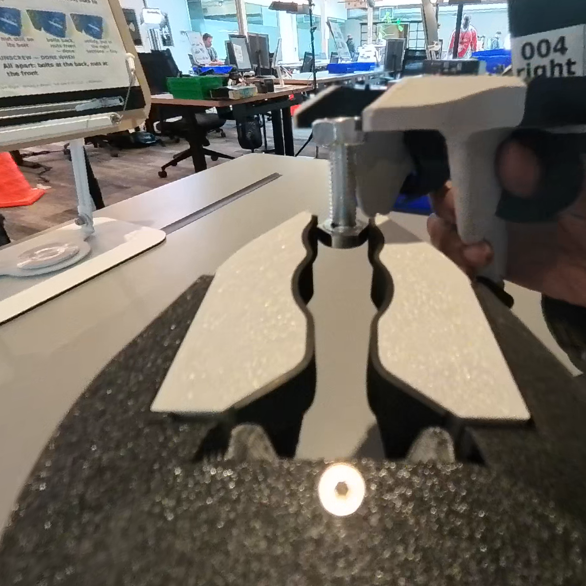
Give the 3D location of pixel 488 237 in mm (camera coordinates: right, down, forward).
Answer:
(91, -27, 151)

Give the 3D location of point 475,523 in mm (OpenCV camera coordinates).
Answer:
(25, 29, 48)

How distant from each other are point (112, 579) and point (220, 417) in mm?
23

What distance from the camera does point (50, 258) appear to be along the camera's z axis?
46.5 cm

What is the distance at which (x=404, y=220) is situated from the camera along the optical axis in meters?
0.499

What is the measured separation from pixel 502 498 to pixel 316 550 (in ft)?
0.085

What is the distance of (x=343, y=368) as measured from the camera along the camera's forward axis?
29.3 cm

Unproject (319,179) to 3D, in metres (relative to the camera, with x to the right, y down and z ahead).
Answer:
(0.060, -0.236, 0.695)

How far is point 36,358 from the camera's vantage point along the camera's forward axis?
1.130ft

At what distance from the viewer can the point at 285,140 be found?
3.459 metres

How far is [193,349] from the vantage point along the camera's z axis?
0.263 ft

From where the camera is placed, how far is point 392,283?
92mm

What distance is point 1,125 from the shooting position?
1.213 feet

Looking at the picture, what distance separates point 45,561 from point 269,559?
1.15 inches

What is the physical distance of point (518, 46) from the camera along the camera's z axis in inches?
6.48
